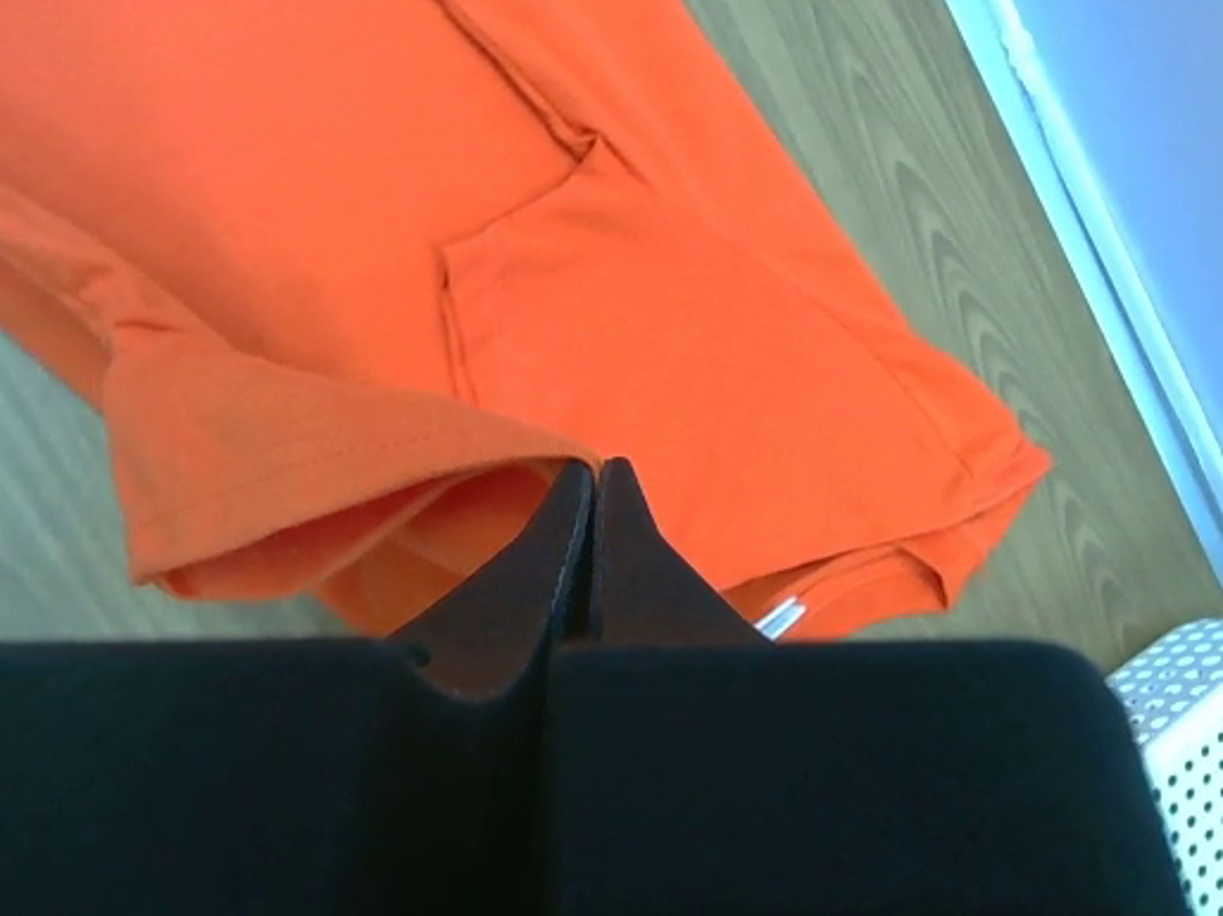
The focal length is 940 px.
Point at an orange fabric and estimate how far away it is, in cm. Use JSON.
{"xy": [291, 101], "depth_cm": 33.5}
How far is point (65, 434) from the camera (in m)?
0.301
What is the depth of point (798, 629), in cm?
36.8
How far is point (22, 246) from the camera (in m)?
0.269
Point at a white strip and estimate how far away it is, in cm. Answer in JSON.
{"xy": [1190, 441], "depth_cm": 46.2}
